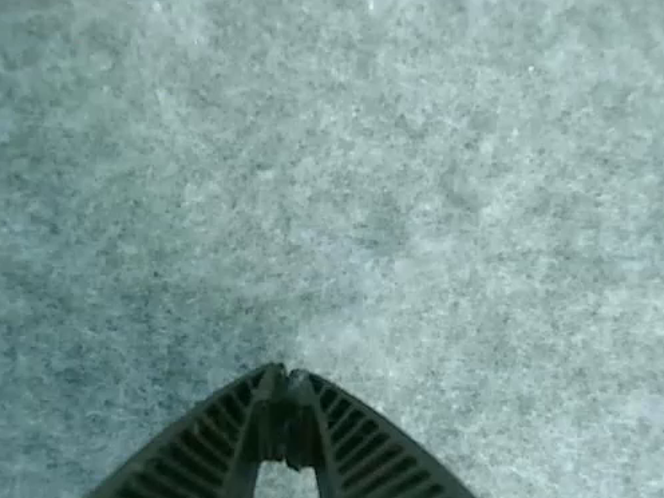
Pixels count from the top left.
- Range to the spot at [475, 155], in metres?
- 0.152 m
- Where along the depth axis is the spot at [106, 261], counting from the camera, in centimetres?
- 14.2 cm
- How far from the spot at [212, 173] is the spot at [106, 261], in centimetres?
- 3.2 cm
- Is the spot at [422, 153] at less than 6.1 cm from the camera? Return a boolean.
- False
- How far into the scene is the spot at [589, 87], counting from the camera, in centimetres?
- 15.7 cm
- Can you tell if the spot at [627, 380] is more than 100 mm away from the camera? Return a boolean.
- True
